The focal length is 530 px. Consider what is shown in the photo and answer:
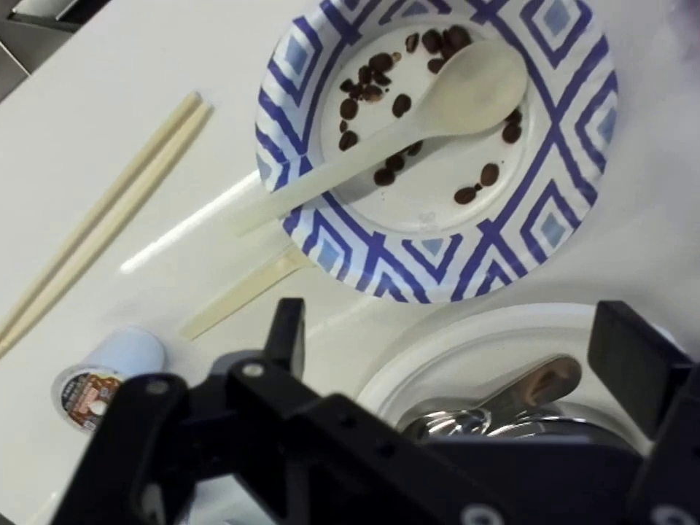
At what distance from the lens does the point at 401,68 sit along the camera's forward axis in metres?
0.242

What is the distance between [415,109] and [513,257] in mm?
80

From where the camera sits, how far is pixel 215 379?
0.119 meters

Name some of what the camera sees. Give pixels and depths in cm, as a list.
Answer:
- blue-and-white patterned bowl (553, 153): 24.0 cm
- coffee pod (130, 354): 28.4 cm
- pale spoon (477, 92): 23.7 cm
- shiny metal scoop (531, 386): 30.7 cm
- pale flat utensil (246, 291): 29.1 cm
- white plate (494, 317): 27.8 cm

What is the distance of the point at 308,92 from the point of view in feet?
0.758

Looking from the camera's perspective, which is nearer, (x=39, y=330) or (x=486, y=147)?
(x=486, y=147)

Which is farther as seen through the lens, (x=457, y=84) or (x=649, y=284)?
(x=649, y=284)

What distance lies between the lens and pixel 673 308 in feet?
0.961

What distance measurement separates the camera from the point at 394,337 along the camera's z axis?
0.304 metres

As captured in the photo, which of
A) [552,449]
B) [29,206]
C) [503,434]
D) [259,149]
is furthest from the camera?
[503,434]

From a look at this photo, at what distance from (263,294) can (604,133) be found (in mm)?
183

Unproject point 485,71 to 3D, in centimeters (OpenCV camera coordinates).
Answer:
(5.9, -8.4, 23.4)

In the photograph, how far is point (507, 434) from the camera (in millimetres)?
310

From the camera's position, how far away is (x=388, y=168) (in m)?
0.259

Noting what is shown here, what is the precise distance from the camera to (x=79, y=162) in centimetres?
26.7

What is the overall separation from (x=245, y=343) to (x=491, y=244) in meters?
0.150

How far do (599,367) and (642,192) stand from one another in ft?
0.482

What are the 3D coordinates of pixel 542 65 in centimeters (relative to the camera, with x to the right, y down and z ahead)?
(8.2, -8.3, 22.8)
